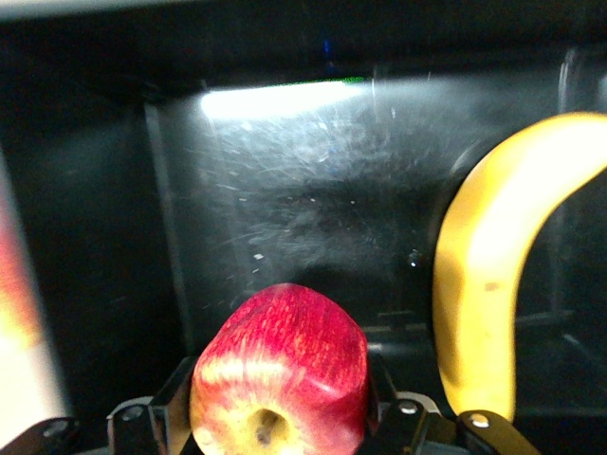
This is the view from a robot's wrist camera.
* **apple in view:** yes
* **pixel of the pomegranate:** can't see any pomegranate
